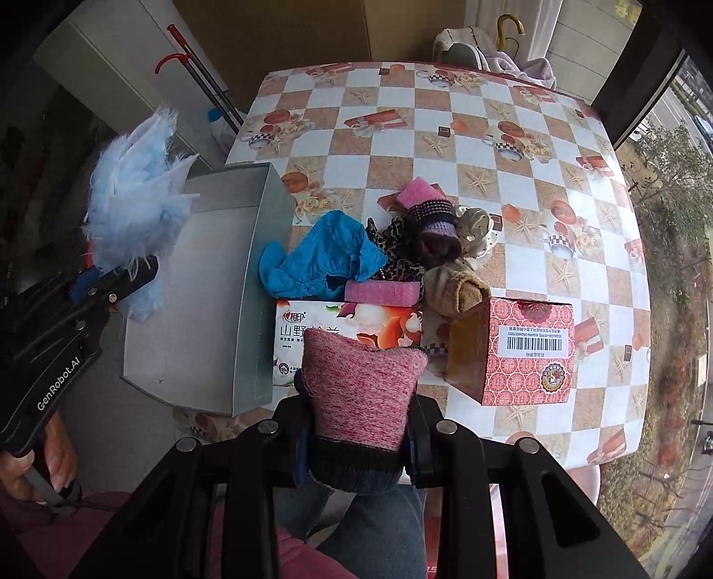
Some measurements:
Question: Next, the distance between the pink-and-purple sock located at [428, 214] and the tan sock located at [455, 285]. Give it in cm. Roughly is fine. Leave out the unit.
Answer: 8

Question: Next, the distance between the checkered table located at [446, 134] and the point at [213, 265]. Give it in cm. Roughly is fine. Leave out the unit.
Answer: 42

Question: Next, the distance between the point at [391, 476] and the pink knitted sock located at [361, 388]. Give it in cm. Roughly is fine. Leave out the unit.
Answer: 3

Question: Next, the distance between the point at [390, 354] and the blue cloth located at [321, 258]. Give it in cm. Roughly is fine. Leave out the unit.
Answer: 21

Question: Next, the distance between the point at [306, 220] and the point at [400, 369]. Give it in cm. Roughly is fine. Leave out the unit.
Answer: 32

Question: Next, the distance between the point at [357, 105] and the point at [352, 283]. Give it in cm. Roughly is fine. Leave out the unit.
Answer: 35

